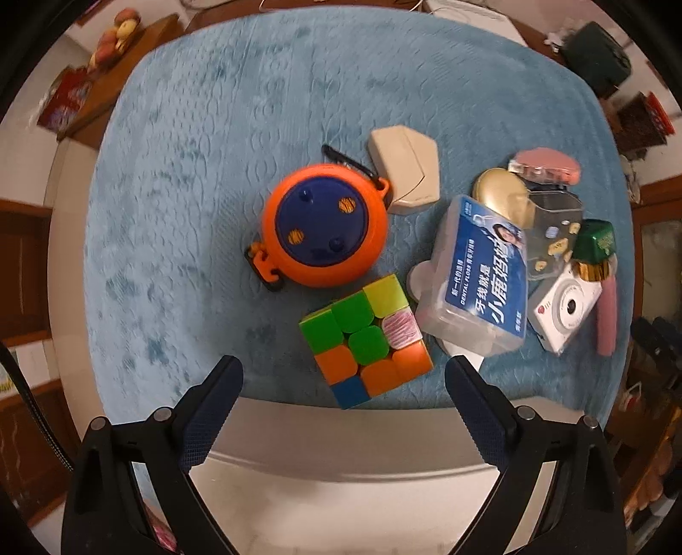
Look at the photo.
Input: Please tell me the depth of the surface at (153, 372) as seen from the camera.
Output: 18.5 centimeters
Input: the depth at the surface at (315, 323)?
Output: 12.6 centimeters
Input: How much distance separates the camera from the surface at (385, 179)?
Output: 15.3 centimeters
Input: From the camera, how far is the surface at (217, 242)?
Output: 17.8 centimeters
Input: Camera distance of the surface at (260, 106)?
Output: 17.2 centimeters
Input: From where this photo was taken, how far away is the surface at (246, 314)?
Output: 18.0 centimeters
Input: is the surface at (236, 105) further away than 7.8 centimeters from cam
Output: yes
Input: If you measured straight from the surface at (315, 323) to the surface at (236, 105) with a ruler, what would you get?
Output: 19.5 centimeters
